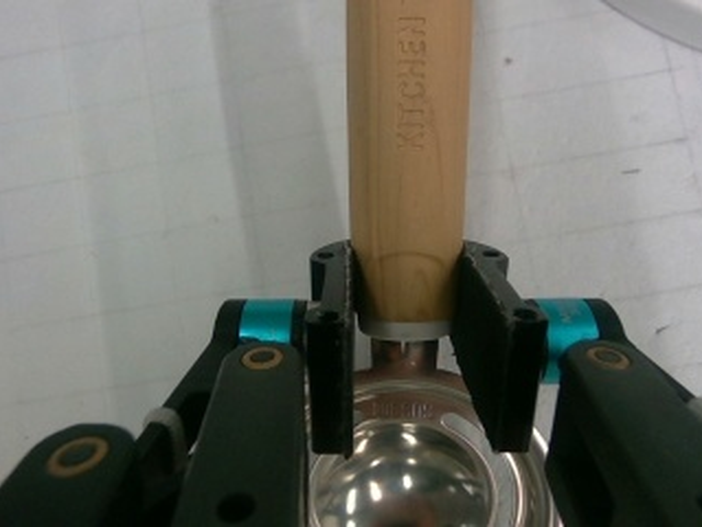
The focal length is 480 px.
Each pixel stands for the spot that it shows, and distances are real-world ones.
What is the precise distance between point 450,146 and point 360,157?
0.055ft

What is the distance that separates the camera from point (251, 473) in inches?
1.89

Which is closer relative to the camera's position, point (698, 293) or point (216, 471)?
point (216, 471)

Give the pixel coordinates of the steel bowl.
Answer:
(417, 484)

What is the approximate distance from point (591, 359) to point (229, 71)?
11.7 centimetres

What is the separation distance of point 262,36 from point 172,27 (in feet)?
0.088

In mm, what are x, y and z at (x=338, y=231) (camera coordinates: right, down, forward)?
(-3, -8, 128)

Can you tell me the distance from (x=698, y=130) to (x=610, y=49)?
3.2 cm

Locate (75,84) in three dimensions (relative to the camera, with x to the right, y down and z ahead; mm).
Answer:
(-79, -52, 137)

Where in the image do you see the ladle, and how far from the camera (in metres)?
(406,141), 0.087 metres

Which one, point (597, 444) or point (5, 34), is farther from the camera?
point (5, 34)

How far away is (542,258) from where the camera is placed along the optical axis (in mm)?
124

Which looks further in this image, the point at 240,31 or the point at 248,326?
the point at 240,31

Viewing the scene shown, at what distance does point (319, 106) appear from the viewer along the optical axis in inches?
5.16

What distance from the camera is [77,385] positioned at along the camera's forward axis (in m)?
0.128

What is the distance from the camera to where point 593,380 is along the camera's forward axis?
0.205 feet

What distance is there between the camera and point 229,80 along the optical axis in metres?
0.133

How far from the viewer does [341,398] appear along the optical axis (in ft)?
0.238

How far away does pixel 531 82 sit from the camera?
129 mm
